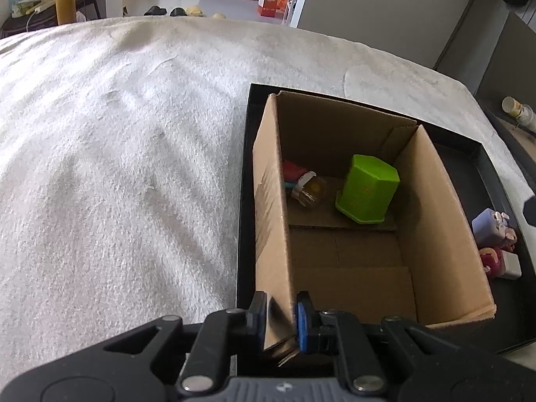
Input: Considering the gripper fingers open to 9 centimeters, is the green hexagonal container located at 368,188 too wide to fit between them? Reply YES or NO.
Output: NO
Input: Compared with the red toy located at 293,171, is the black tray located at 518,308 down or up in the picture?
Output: down
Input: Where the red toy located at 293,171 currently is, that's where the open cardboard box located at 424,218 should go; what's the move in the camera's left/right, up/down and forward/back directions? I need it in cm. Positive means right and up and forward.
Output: (-11.5, 4.3, 2.8)
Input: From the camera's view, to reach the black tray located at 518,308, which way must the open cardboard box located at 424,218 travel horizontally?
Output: right
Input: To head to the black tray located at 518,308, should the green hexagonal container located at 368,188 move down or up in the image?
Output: down
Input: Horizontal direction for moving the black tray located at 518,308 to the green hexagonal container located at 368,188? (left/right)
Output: left
